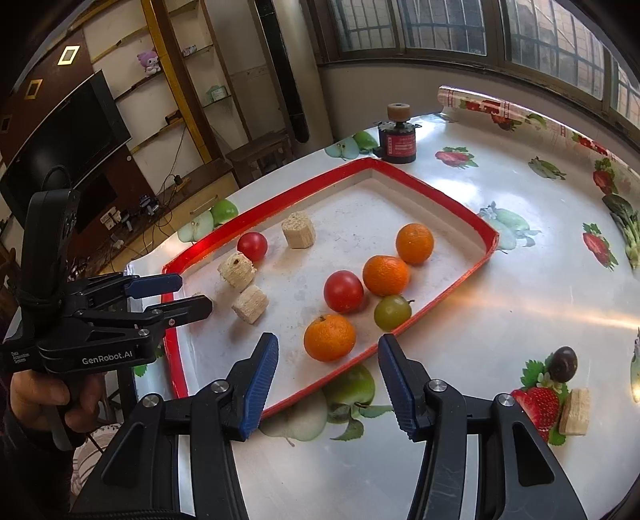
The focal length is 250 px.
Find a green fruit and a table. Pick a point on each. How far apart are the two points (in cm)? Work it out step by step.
Green fruit: at (392, 312), depth ≈ 16.8 cm
Table: at (500, 320), depth ≈ 16.3 cm
Gap in the image plane ≈ 9.7 cm
Depth gap = 16.8 − 16.3 = 0.5 cm
Total distance = √(gap in the image plane² + depth gap²) = √(9.7² + 0.5²) = 9.7 cm
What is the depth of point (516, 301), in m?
0.169
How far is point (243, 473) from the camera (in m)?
0.129
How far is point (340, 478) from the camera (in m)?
0.121
